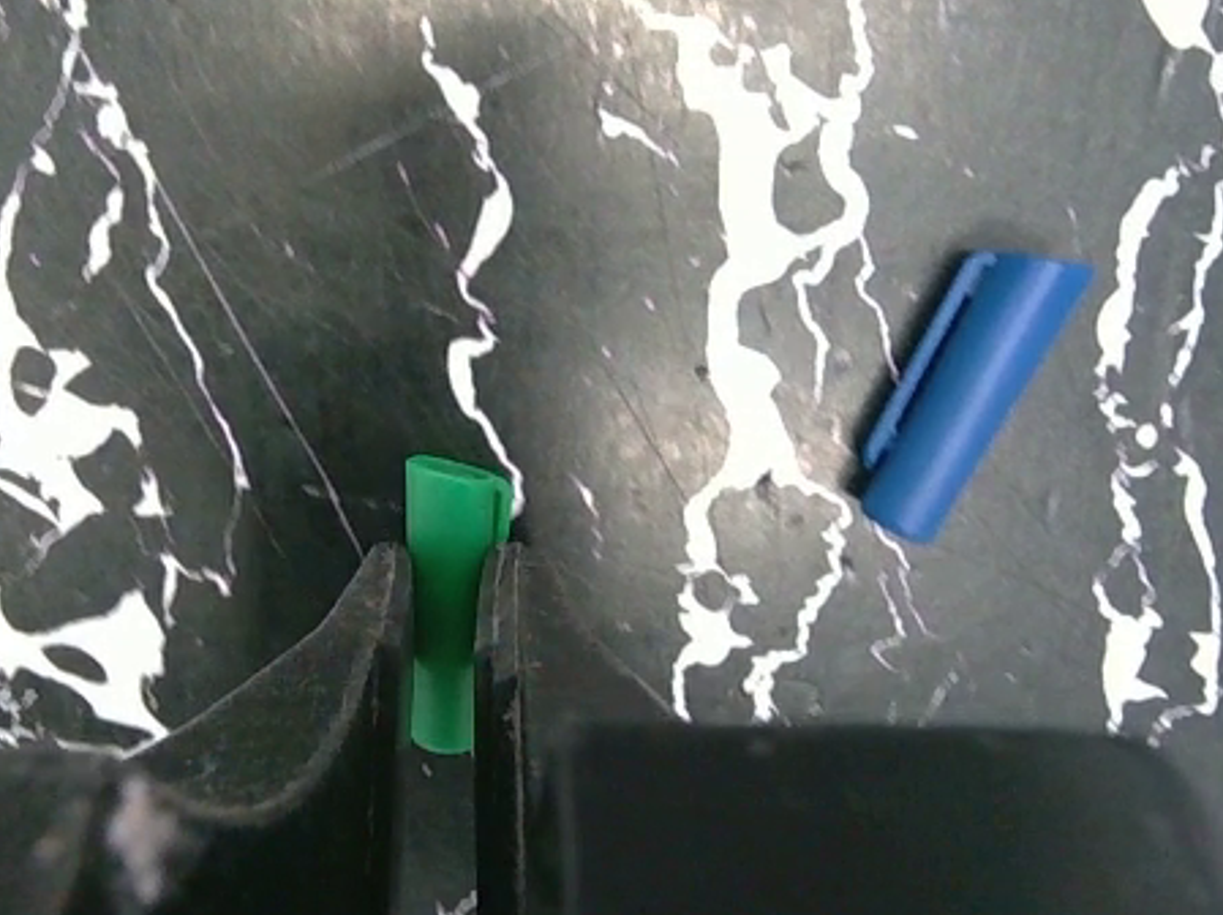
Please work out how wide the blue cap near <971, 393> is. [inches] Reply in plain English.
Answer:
The blue cap near <971, 393> measures 0.5 in across.
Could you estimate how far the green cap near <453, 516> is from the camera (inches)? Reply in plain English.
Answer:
The depth of the green cap near <453, 516> is 5.6 in.
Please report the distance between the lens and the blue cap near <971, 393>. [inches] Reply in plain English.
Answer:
From the viewpoint of this photo, the blue cap near <971, 393> is 5.5 in away.
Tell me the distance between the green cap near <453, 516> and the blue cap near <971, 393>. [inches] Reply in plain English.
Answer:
The straight-line distance between the green cap near <453, 516> and the blue cap near <971, 393> is 2.7 in.
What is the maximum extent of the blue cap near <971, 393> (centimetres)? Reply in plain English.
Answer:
Measured along its longest side, the blue cap near <971, 393> is about 4.0 cm.
